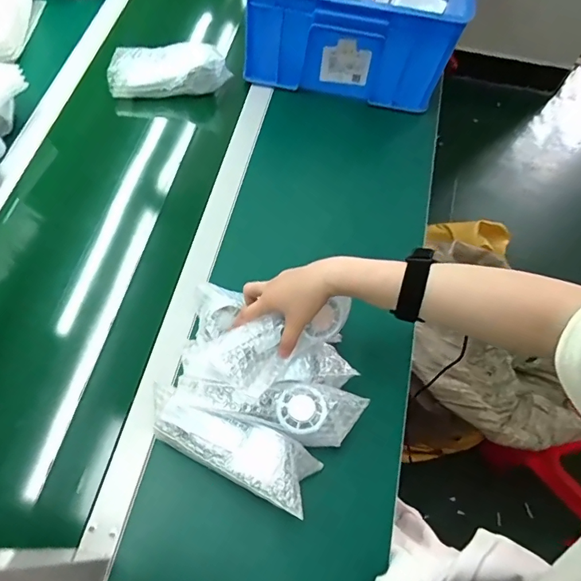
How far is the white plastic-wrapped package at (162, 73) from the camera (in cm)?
79.3
